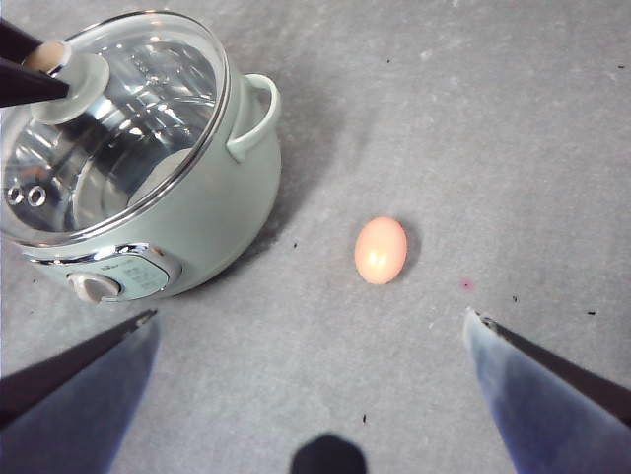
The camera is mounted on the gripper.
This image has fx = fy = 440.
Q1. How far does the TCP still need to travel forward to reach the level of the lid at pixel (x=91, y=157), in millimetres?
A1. 352

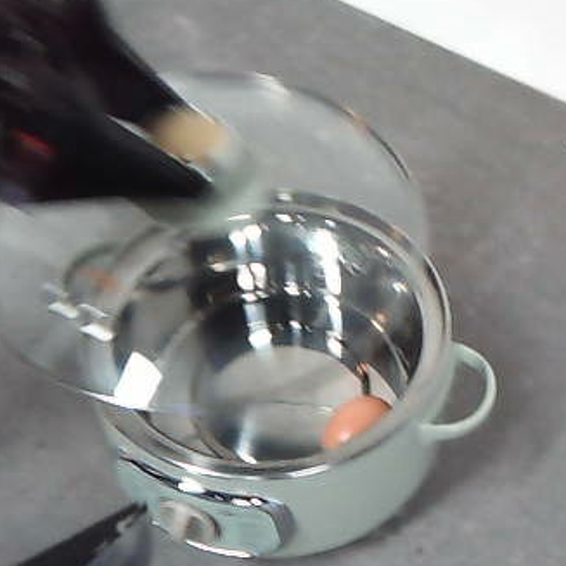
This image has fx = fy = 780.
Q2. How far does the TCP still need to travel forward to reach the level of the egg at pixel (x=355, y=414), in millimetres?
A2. 354

